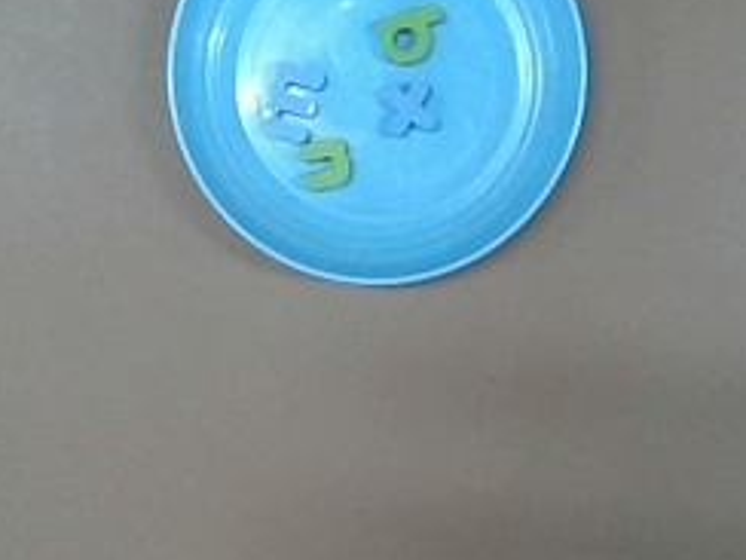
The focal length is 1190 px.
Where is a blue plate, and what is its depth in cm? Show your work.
Pixel: (496, 169)
Endpoints: (166, 73), (588, 73)
Apparent size = 588 − 166 = 422 px
Real size ≈ 20.1 cm
Depth = focal length × real size / apparent size = 1190 × 20.1 / 422 = 56.7 cm
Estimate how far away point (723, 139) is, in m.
0.592
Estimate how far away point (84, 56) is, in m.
0.583
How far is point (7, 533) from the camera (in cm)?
60.6
